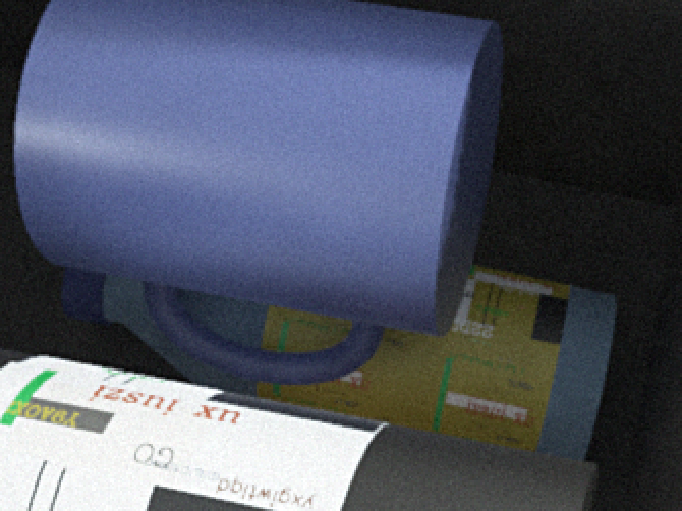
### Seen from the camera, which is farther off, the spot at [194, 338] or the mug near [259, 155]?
The spot at [194, 338]

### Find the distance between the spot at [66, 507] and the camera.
22.5cm

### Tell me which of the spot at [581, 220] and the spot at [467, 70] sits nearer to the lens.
The spot at [467, 70]

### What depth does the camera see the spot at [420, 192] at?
30.0cm

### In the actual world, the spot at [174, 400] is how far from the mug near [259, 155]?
8.5cm

